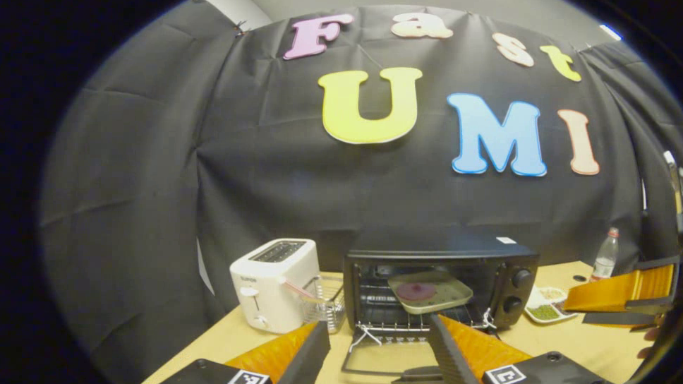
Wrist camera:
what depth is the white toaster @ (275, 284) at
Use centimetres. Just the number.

37.5

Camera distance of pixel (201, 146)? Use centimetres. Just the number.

79.9

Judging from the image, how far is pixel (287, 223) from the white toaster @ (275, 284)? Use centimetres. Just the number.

38.1

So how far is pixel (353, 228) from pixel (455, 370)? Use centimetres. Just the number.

64.2

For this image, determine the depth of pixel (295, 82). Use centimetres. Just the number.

74.7

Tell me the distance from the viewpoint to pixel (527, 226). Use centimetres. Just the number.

56.3

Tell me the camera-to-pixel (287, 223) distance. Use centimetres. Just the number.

74.4

